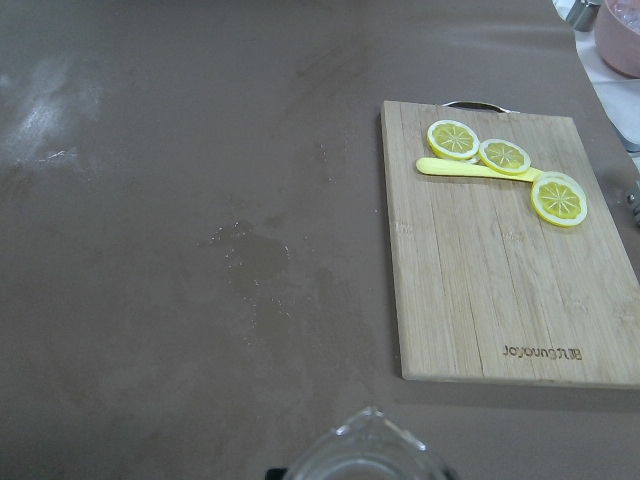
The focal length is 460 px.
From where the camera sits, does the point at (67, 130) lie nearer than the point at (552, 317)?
no
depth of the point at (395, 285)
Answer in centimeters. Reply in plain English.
Along the camera's viewing axis, the point at (395, 285) is 42.6 cm out.
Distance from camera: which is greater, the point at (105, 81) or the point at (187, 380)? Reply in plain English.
Given the point at (105, 81) and the point at (187, 380), the farther one from the lens is the point at (105, 81).
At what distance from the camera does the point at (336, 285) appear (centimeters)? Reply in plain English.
From where the picture was taken, the point at (336, 285) is about 42.9 cm away.
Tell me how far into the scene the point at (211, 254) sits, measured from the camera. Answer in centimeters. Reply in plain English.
Looking through the camera, the point at (211, 254) is about 43.2 cm away.
